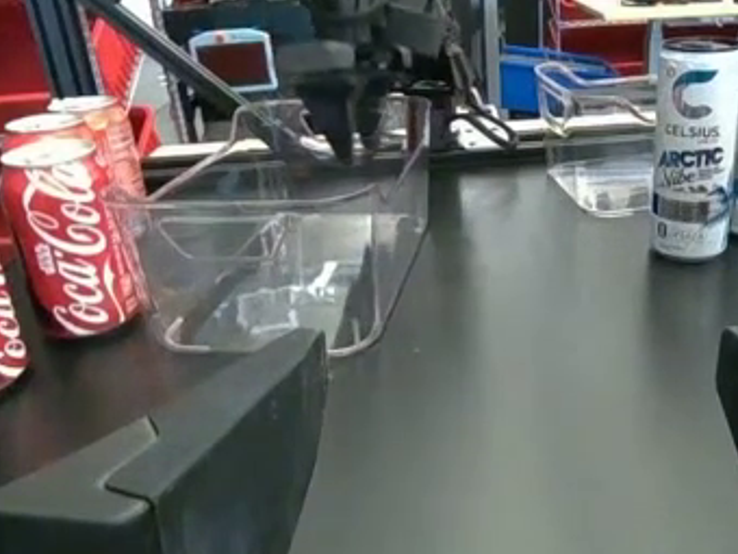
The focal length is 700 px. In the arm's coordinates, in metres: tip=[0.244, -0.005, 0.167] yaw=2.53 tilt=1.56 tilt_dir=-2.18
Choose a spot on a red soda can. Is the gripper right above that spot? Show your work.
Red soda can: at (53, 183)
Spot straight below the gripper: below the image
Gap right in the image ~ -0.261 m
Gap up in the image ~ 0.311 m
Image right, in the arm's axes = (cos(yaw), sin(yaw)) = (cos(2.53), sin(2.53)) = (-0.819, 0.574)
Image up, in the arm's axes = (-sin(yaw), cos(yaw)) = (-0.574, -0.819)
Move = gap right * image right + gap up * image up = -0.261 * (-0.819, 0.574) + 0.311 * (-0.574, -0.819) = (0.035, -0.405) m
Target = tip + move = (0.244, -0.005) + (0.035, -0.405) = (0.279, -0.410) m
Distance to move = sqrt(0.035**2 + (-0.405)**2) = 0.407 m
Lined up (within 0.02 m)? 0.407 >= 0.02, so no
